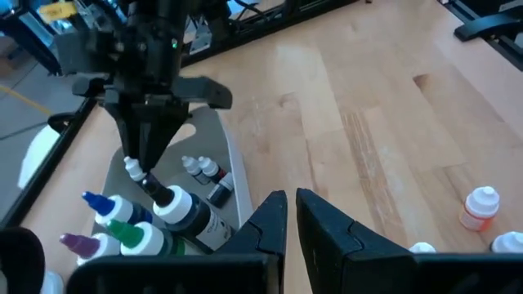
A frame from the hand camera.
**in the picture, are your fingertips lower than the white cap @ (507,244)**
no

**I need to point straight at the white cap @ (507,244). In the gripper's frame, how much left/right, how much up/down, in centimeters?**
right by 13.8 cm, down by 5.3 cm

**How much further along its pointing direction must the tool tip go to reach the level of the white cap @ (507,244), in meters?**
about 0.034 m

